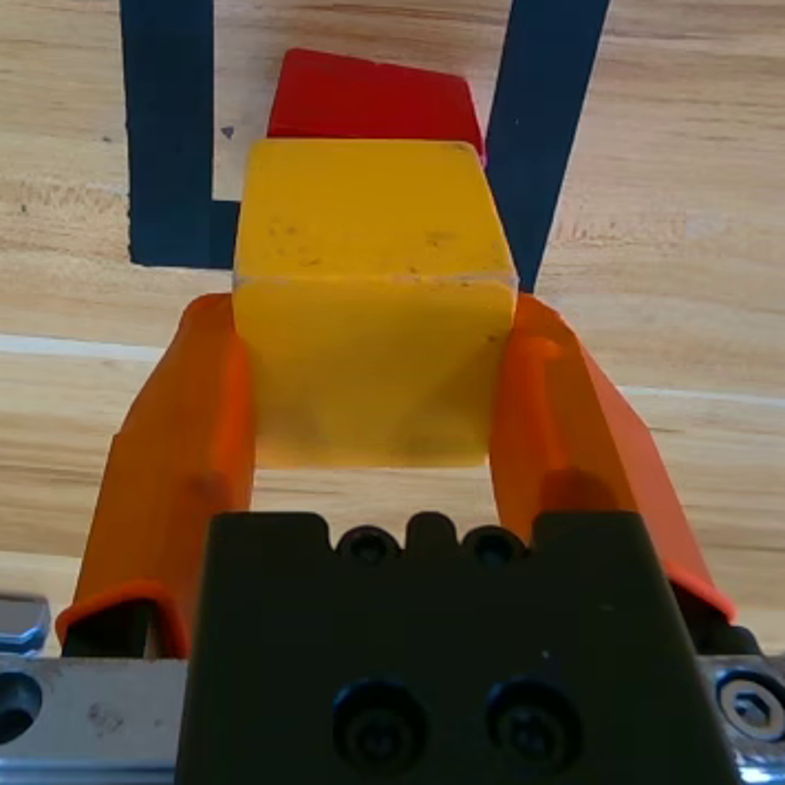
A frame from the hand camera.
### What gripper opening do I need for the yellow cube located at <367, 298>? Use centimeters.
About 4.1 centimeters

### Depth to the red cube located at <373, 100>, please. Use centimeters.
About 17.6 centimeters

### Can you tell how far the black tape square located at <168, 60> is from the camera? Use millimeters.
About 189 millimeters

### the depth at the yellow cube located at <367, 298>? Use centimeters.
About 12.5 centimeters

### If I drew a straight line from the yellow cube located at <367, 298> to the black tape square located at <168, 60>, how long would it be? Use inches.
About 3.6 inches

